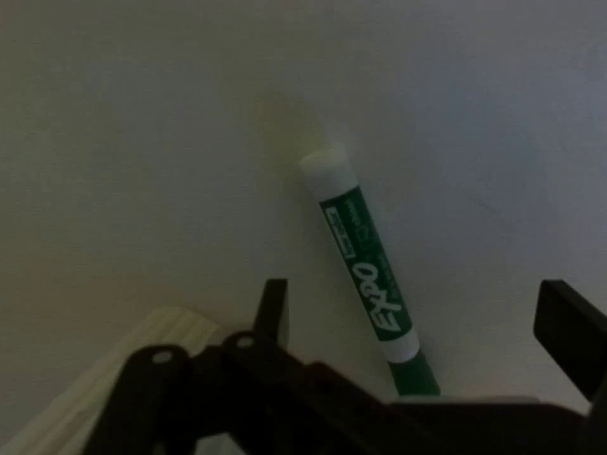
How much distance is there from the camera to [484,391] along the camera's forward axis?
0.207m

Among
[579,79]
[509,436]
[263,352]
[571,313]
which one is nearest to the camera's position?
[509,436]

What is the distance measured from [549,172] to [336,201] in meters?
0.083

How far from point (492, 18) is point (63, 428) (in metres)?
0.199

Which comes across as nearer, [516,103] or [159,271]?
[516,103]

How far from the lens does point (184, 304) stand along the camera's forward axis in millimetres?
214

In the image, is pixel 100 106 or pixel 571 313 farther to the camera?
pixel 100 106

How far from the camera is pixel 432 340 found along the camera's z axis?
0.665 feet

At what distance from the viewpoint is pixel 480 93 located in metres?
0.170

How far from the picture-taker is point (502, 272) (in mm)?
189

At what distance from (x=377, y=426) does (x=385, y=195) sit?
11.9cm

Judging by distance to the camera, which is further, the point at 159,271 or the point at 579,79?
the point at 159,271

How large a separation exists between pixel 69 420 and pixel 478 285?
0.159 metres

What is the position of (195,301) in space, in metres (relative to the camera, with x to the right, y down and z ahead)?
(-0.049, 0.034, 0.213)

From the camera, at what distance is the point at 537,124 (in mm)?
171

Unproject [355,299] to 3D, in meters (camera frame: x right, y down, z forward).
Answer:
(0.023, 0.032, 0.201)

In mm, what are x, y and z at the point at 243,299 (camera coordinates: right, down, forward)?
(-27, 32, 209)

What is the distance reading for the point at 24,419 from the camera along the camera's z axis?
249 millimetres

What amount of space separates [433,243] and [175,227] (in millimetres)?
110

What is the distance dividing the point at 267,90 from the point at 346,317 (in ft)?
0.333

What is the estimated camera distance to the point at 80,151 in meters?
0.199

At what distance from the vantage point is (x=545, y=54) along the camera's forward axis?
164mm

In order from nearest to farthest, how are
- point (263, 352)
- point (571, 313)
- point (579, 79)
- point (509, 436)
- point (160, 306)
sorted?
point (509, 436) < point (263, 352) < point (571, 313) < point (579, 79) < point (160, 306)
